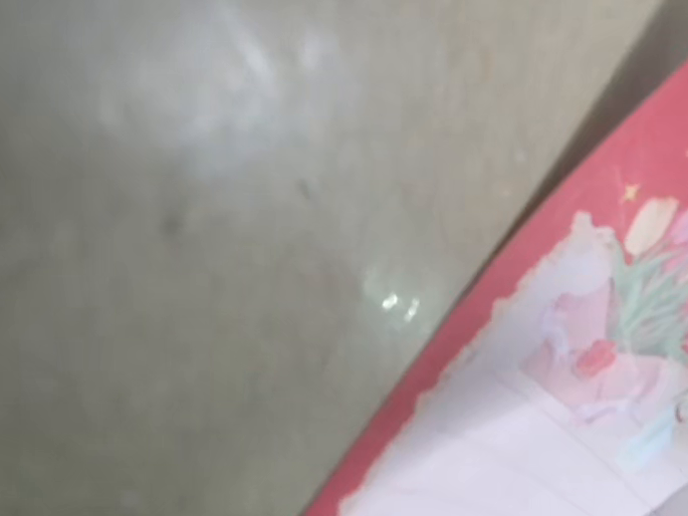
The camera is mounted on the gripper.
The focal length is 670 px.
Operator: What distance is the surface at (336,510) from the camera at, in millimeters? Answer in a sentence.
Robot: From the lens, the surface at (336,510) is about 79 mm away.
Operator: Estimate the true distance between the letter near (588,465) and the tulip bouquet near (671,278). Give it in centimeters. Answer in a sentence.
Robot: The estimated distance from the tulip bouquet near (671,278) to the letter near (588,465) is 3.5 cm.
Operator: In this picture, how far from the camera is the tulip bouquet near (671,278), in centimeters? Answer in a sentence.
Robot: The tulip bouquet near (671,278) appears at a camera distance of 8.7 cm.
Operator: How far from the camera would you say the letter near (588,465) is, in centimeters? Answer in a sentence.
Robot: Measured from the camera, the letter near (588,465) is 10.6 cm away.
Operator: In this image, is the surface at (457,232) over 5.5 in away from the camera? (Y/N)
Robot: N
